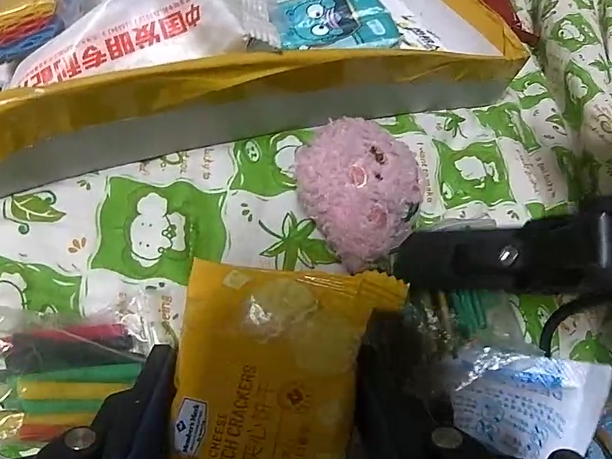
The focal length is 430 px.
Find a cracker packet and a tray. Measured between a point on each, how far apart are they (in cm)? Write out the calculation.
Cracker packet: at (269, 373), depth ≈ 9.9 cm
Tray: at (196, 103), depth ≈ 13.5 cm
Difference in the image plane ≈ 8.1 cm
Depth difference = 13.5 - 9.9 = 3.6 cm
Total distance = √(difference in the image plane² + depth difference²) = √(8.1² + 3.6²) = 8.9 cm
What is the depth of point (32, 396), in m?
0.095
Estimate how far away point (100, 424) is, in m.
0.080
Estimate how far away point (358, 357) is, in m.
0.104
